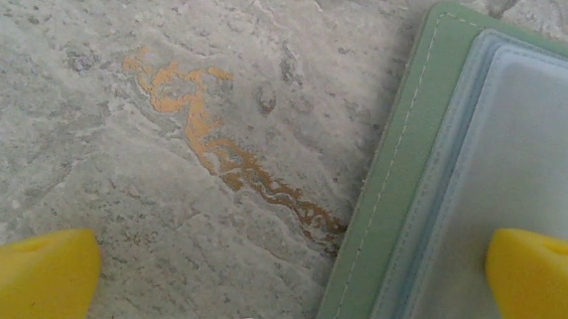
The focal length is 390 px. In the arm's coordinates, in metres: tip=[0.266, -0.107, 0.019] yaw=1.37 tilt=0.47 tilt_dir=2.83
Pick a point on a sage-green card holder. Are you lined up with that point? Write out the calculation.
Sage-green card holder: at (364, 302)
Spot straight below the gripper: (290, 242)
Error right in the picture ≈ 0.018 m
Error up in the picture ≈ -0.015 m
Picture right, in the arm's axes = (cos(yaw), sin(yaw)) = (cos(1.37), sin(1.37)) = (0.199, 0.980)
Picture up, in the arm's axes = (-sin(yaw), cos(yaw)) = (-0.980, 0.199)
Move = error right × picture right + error up × picture up = 0.018 × (0.199, 0.980) + (-0.015) × (-0.980, 0.199) = (0.018, 0.015) m
Target = tip + move = (0.266, -0.107) + (0.018, 0.015) = (0.284, -0.092) m
Length of the move = √(0.018² + 0.015²) = 0.023 m
Lined up (within 0.02 m)? 0.023 ≥ 0.02, so no
